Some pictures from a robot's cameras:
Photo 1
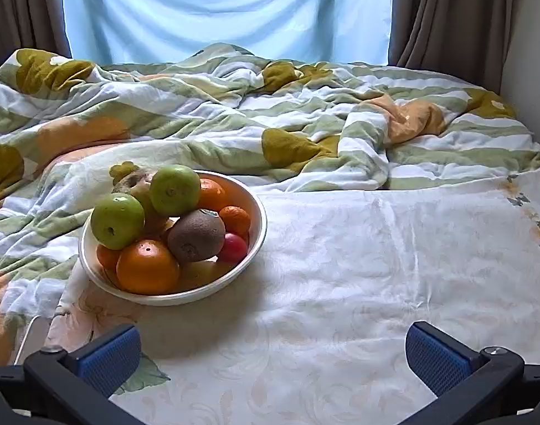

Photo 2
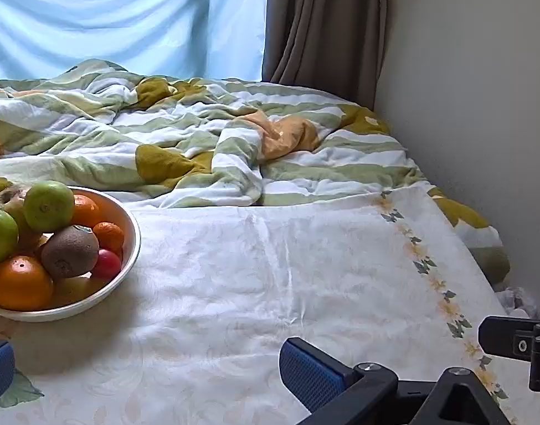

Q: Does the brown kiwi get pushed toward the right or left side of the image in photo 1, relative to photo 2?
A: right
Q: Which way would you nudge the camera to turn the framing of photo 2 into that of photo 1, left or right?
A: left
